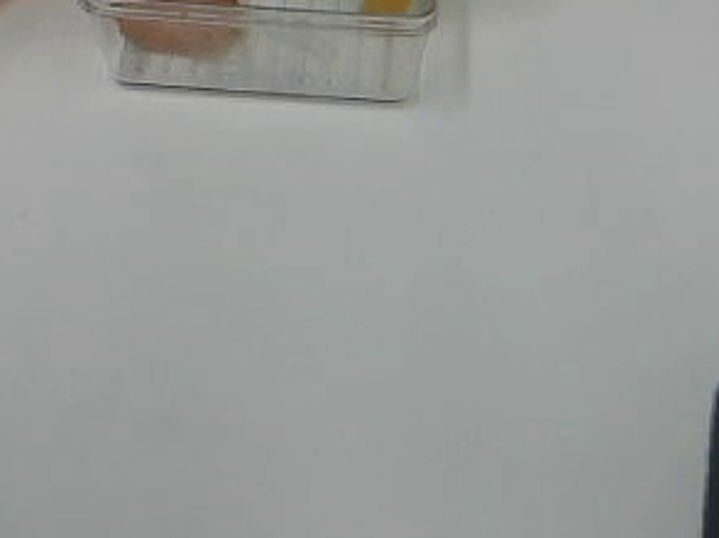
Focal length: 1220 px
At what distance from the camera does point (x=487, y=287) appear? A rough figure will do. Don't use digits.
Forty-three centimetres.

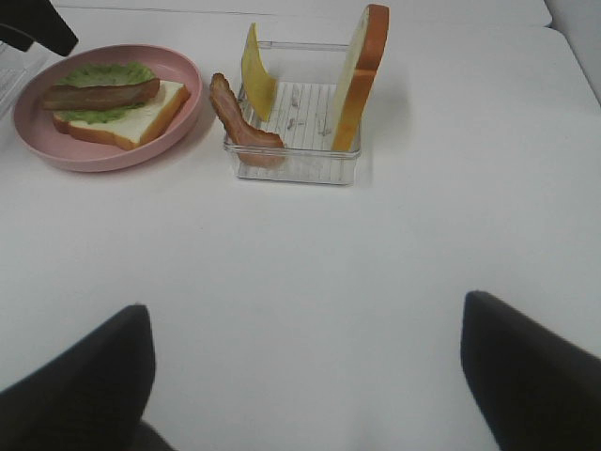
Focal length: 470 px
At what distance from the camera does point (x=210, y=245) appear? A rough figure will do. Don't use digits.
Forty-three centimetres.

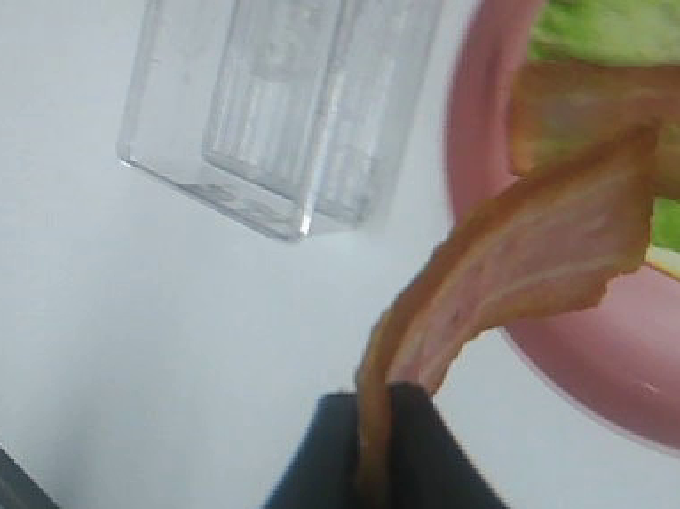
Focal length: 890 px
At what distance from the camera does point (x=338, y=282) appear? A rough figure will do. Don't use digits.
Forty-three centimetres.

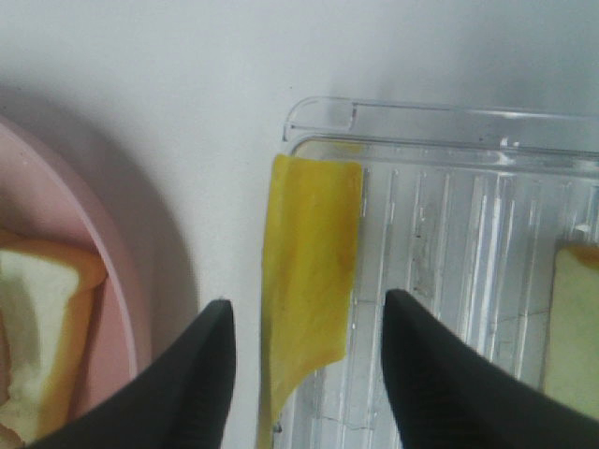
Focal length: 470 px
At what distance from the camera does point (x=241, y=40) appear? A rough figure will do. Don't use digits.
Nineteen centimetres.

